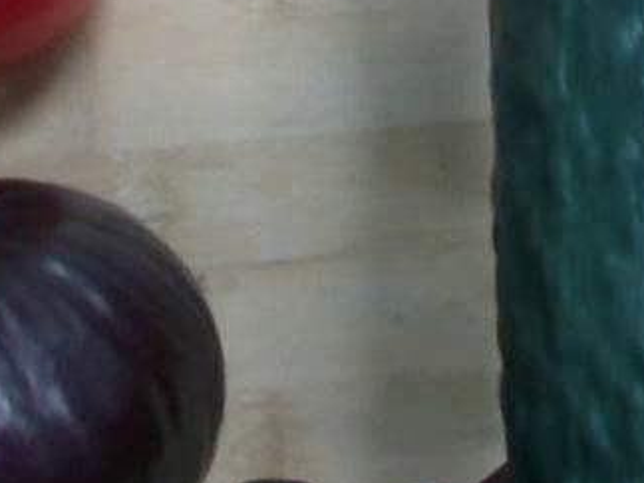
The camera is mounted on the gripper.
I'm wondering how far the surface at (x=247, y=241) is from the surface at (x=110, y=424). Give it in cm. Tell me briefly.
roughly 7.4 centimetres

Tell me the distance between the camera and the surface at (x=328, y=201). Give it in cm. Tell me briefly.
23.9 centimetres or so.

Can you tell how far the surface at (x=66, y=66) is from the camera in cm? Tell me briefly.
Depth: 24.5 centimetres.

Which is farther away in this picture, the surface at (x=295, y=305) or the surface at (x=110, y=424)? Answer in a sentence.
It would be the surface at (x=295, y=305).

